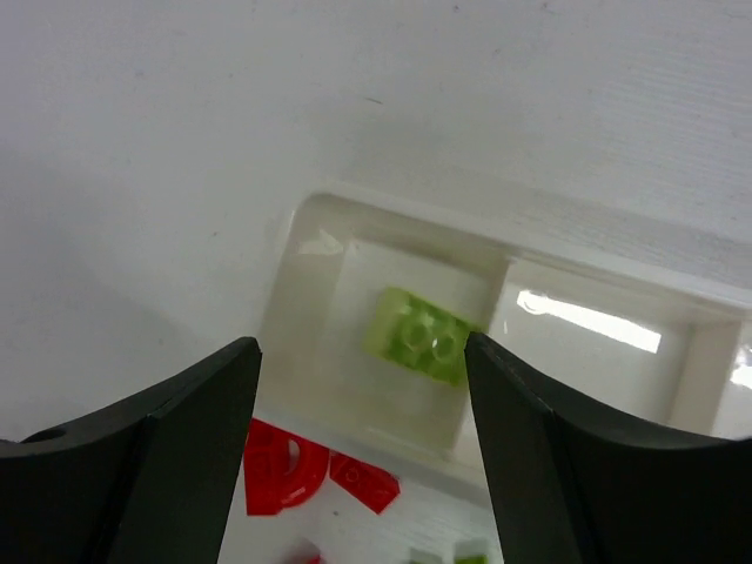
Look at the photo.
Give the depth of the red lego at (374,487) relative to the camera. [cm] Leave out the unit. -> 21.9
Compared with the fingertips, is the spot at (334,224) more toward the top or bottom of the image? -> top
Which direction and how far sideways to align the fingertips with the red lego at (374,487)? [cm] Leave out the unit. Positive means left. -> -0.3
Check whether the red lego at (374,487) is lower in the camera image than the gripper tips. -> yes
